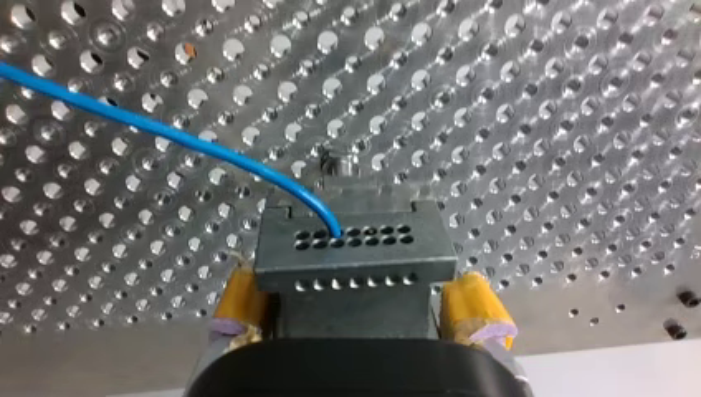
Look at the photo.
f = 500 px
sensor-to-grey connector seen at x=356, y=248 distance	11.7 centimetres
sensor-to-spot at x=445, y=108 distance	23.1 centimetres
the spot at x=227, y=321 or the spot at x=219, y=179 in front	the spot at x=227, y=321
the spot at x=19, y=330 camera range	29.2 centimetres
